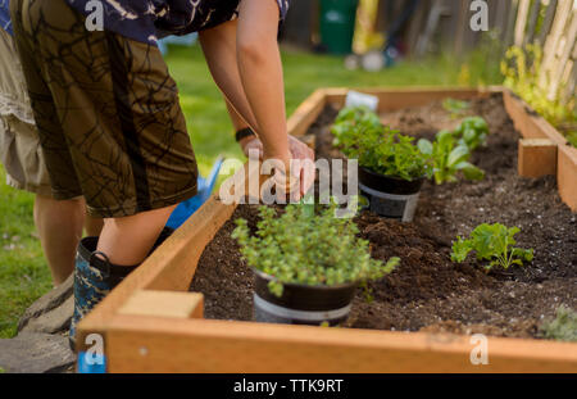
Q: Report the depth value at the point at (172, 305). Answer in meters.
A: 1.380
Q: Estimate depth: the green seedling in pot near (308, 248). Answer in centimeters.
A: 148.3
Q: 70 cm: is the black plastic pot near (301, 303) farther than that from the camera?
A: Yep.
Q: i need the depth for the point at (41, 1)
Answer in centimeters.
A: 147.0
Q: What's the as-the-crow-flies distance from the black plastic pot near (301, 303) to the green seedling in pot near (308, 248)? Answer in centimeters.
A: 9.6
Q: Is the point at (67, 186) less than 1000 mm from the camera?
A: Nope.
